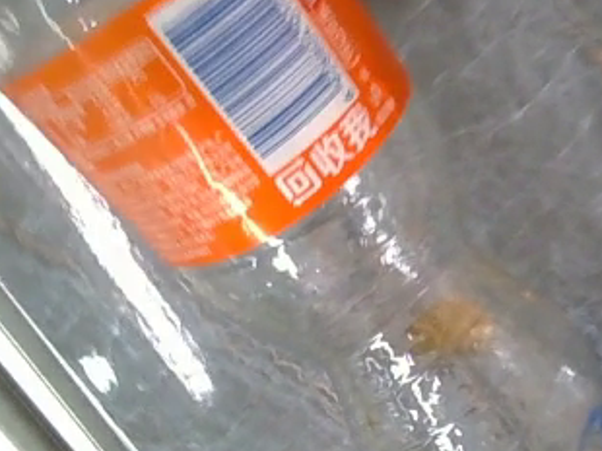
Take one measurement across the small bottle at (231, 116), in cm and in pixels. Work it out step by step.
Real size ≈ 6.3 cm
Endpoints: (120, 213), (361, 5)
Size in the image = √((361 - 120)² + (213 - 5)²) = 318 px
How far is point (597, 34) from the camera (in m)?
0.218
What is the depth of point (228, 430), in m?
0.258
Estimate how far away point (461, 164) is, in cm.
22.8
